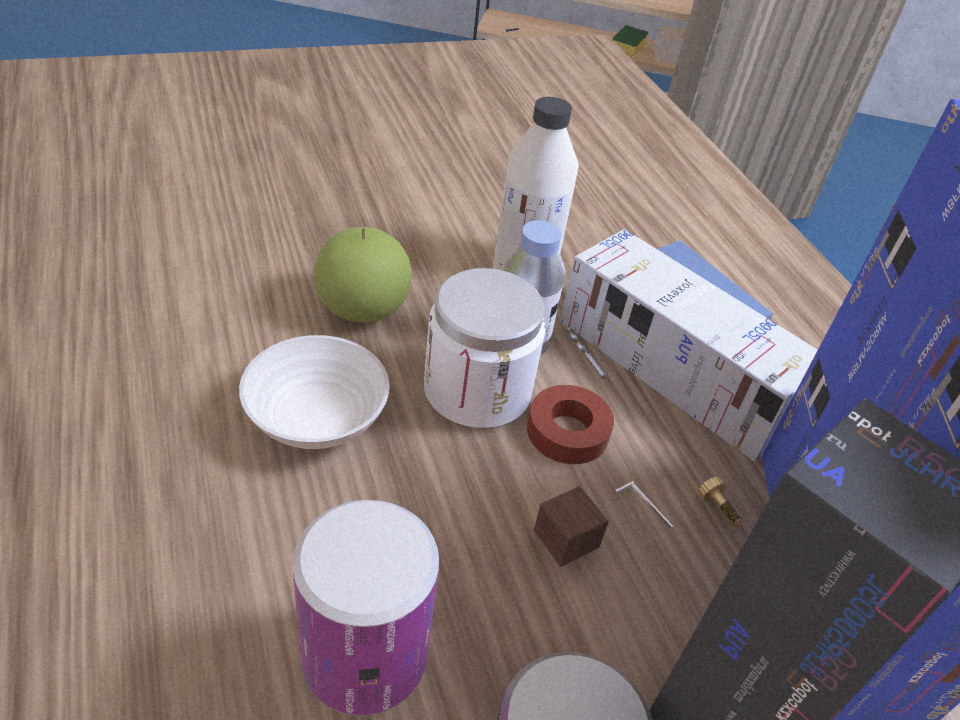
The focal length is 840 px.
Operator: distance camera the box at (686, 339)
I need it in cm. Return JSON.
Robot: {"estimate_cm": 64.3}
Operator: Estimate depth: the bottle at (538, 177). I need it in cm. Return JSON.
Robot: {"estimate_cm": 69.0}
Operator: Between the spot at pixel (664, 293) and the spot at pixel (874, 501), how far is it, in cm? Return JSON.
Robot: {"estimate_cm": 35.4}
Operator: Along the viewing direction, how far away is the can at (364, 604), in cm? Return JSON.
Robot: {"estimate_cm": 40.8}
